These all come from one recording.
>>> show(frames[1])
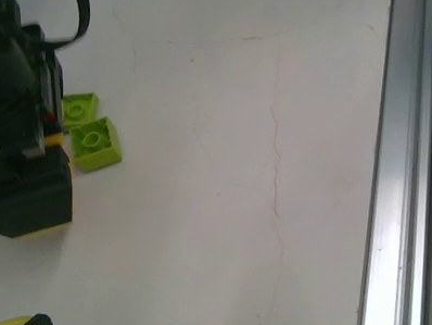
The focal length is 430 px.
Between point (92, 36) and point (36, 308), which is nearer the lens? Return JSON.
{"value": "point (36, 308)"}
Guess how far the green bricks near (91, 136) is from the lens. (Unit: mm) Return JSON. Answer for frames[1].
{"value_mm": 346}
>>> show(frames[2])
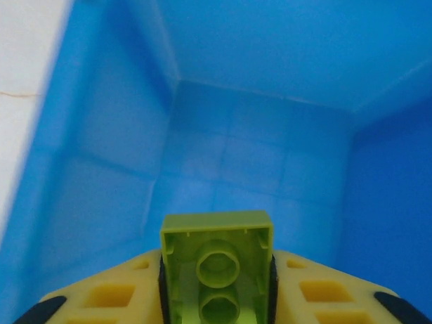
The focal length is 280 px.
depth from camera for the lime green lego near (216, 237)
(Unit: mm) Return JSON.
{"value_mm": 81}
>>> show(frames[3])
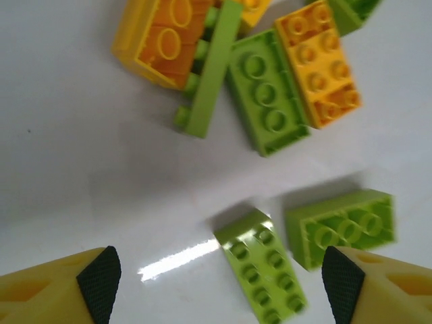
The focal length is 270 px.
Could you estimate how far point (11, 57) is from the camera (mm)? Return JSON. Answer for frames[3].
{"value_mm": 126}
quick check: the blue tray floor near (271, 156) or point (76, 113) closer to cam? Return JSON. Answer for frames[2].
{"value": "point (76, 113)"}
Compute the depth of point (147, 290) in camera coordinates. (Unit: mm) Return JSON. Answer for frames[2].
{"value_mm": 65}
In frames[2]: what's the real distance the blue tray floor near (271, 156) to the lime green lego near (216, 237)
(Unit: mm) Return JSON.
{"value_mm": 114}
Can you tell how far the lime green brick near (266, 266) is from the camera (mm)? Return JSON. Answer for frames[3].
{"value_mm": 149}
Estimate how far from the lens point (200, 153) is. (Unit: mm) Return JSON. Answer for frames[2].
{"value_mm": 187}
